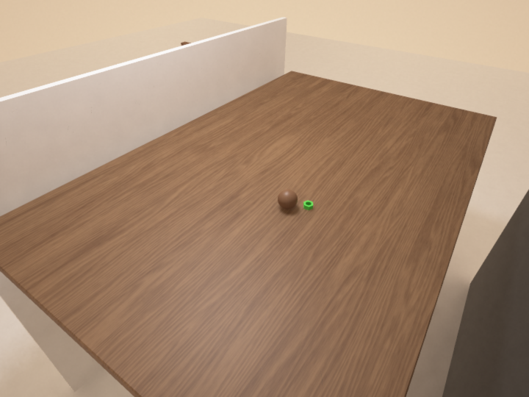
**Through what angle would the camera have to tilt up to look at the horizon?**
38 degrees

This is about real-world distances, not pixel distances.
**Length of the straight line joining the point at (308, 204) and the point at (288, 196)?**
6.3cm

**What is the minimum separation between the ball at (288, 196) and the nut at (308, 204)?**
1.6cm

